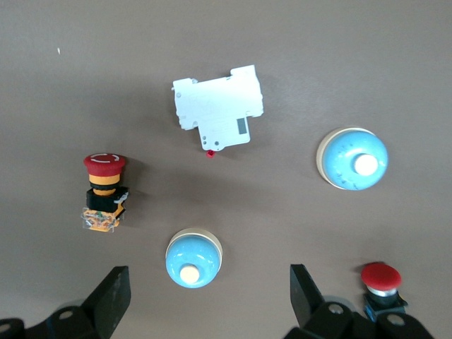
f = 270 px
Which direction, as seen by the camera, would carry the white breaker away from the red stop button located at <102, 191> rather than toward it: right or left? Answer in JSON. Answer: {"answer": "right"}
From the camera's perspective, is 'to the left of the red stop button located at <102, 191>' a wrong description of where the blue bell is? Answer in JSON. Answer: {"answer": "yes"}
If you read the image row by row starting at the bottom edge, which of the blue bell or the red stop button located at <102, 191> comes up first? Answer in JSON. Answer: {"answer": "the blue bell"}
